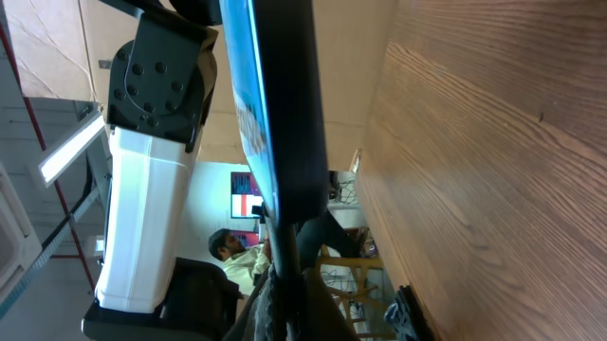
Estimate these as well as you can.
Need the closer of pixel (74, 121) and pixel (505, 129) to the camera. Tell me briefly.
Of pixel (74, 121) and pixel (505, 129), nearest the camera position is pixel (505, 129).
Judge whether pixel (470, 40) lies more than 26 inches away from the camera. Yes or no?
No
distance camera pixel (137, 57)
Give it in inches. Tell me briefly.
Pixel (137, 57) is at a depth of 7.4 inches.
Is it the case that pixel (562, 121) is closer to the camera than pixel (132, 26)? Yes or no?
Yes
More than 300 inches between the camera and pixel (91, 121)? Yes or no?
No
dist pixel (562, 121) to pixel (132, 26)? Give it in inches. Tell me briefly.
The direct distance between pixel (562, 121) and pixel (132, 26) works out to 28.9 inches.
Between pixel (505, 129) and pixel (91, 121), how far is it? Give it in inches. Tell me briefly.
The straight-line distance between pixel (91, 121) and pixel (505, 129) is 125.0 inches.
